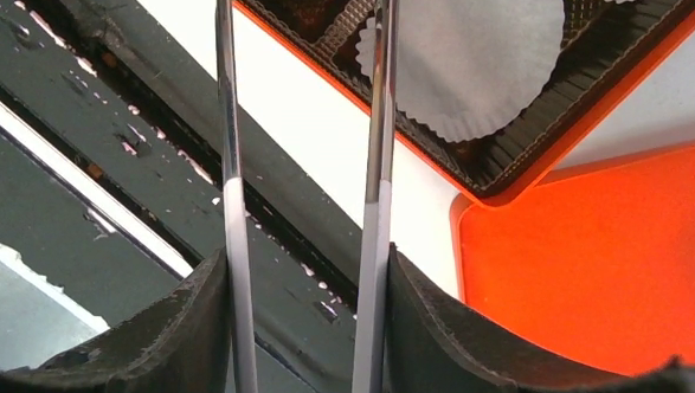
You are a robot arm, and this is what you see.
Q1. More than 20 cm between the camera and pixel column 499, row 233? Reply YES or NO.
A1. YES.

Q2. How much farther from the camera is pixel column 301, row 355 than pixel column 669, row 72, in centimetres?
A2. 5.4 cm.

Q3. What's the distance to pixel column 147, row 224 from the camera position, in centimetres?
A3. 28.4 cm.

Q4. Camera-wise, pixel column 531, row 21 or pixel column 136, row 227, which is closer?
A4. Pixel column 531, row 21.

